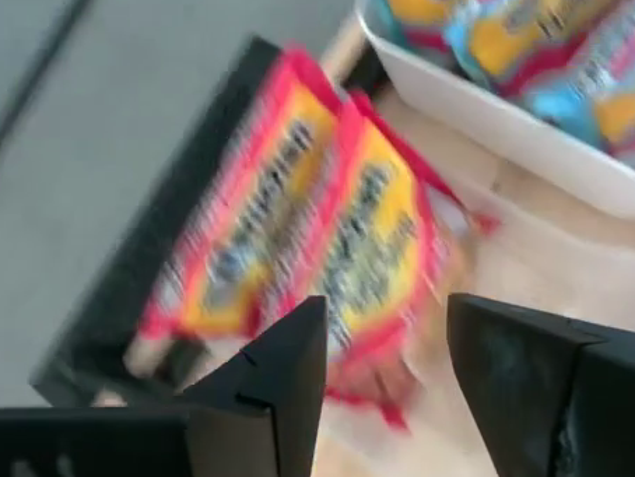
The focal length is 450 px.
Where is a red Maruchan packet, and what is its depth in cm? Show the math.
Position in the image: (217, 270)
Edge pixels: (194, 336), (310, 59)
Apparent size = sqrt((310 - 194)^2 + (336 - 59)^2) = 300 px
Real size ≈ 13.3 cm
Depth = focal length * real size / apparent size = 450 * 13.3 / 300 = 19.9 cm
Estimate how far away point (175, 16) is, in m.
1.315
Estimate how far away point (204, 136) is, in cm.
36.2
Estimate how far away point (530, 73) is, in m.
0.210
